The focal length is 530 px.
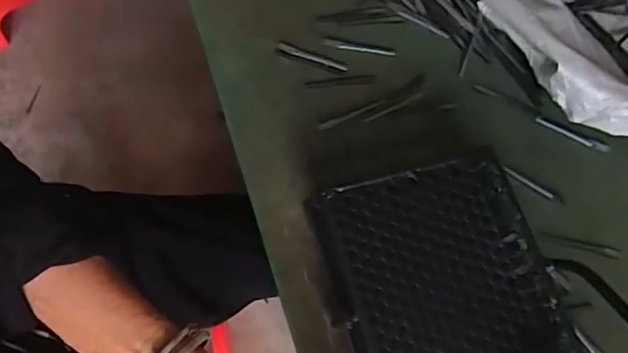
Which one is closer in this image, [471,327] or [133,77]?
[471,327]

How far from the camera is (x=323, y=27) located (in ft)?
1.729

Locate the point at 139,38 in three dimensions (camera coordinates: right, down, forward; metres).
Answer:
(-0.389, -0.305, 1.143)

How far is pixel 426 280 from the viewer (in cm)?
39.2

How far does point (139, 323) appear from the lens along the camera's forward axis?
11.43 inches

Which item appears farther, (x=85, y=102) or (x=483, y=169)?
(x=85, y=102)

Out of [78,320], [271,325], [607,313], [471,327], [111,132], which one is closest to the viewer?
[78,320]

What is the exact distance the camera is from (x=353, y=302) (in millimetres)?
377

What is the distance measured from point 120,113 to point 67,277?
85.7 centimetres

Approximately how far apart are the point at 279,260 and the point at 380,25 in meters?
0.253

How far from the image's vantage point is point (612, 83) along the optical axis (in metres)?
0.450

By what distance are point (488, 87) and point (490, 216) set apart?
159 millimetres

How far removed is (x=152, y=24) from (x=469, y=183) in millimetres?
953

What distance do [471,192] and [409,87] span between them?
144mm

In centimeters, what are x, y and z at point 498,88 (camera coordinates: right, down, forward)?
(16.7, -8.0, 51.9)

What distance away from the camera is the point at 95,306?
28.8 centimetres

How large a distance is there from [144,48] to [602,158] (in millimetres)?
913

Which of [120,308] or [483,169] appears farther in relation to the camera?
[483,169]

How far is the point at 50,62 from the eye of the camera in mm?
1114

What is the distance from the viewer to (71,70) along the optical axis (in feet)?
3.641

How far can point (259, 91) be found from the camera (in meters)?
0.493

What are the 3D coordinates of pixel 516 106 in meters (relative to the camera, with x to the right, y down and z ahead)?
(0.182, -0.063, 0.518)

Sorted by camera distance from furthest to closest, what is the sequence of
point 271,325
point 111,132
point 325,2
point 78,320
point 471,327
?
point 111,132, point 271,325, point 325,2, point 471,327, point 78,320
